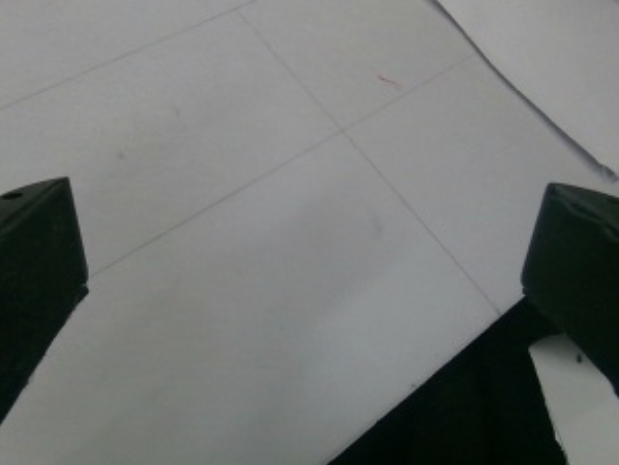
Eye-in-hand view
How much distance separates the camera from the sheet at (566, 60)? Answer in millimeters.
258 millimeters.
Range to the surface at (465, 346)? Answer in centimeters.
18.5 centimeters.
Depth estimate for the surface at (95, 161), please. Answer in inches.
7.4 inches.
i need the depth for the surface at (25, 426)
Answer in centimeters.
14.4 centimeters.
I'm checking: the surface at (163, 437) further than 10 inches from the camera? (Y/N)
N.
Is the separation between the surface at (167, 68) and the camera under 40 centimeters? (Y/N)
Y.
